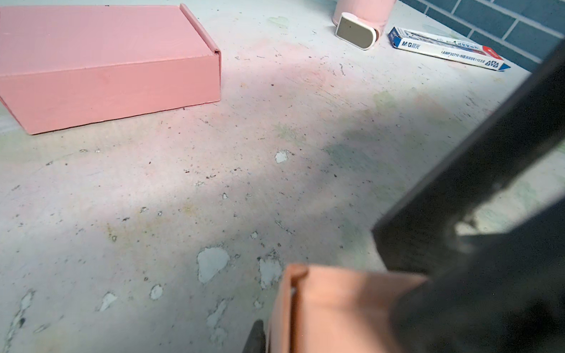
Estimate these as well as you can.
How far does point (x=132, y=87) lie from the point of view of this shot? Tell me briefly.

The camera is 192mm from point (x=132, y=87).

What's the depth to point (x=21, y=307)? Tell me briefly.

Maybe 112mm.

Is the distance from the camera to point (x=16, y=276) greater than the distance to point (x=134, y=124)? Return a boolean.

False

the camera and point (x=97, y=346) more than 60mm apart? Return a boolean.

True

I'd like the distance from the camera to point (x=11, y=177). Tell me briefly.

154mm, roughly.

